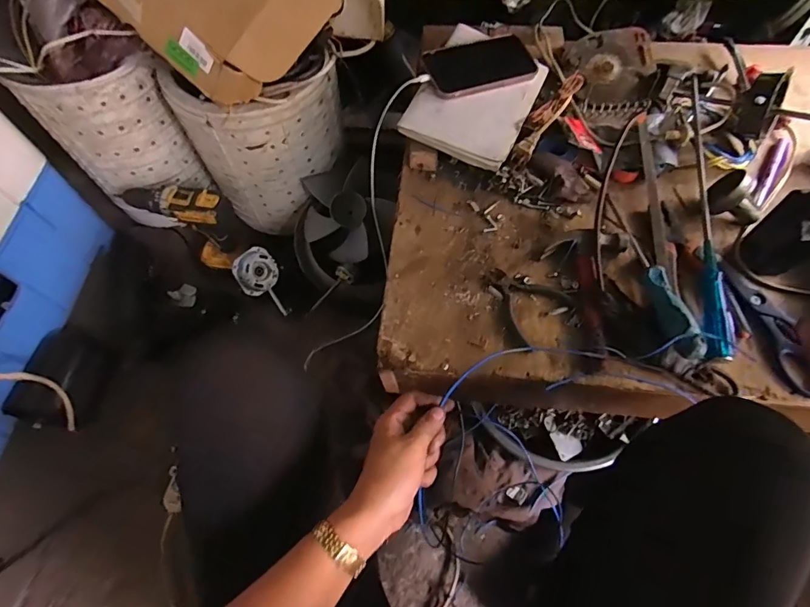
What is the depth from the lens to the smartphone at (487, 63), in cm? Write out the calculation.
Edge pixels: (430, 78), (530, 54)
Physical size across the line of sight ≈ 14.6 cm
Apparent size = √((530 - 430)² + (78 - 54)²) = 103 px
Focal length ≈ 450 px
Depth = focal length × physical size / apparent size = 450 × 14.6 / 103 = 63.8 cm
